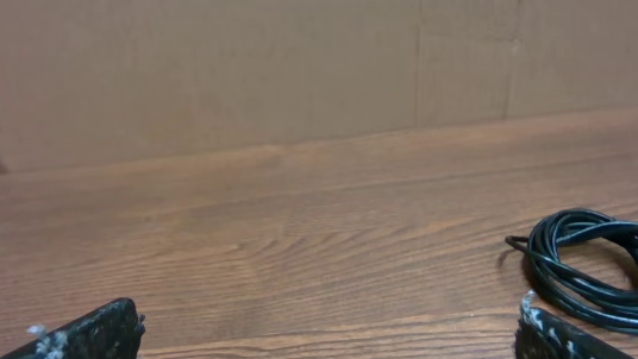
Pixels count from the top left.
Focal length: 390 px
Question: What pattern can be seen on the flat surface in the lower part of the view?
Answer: It has a brown wood grain with darker streaks running across it.

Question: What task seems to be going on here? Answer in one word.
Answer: Grasping

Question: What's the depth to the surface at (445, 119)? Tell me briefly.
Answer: Close to 61.9 cm.

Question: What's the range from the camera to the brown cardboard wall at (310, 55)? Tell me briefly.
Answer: Around 56.7 cm.

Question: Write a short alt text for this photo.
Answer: A dark coiled cable lies on a wooden tabletop in front of a plain brown backing, with black gripper fingers at the lower corners.

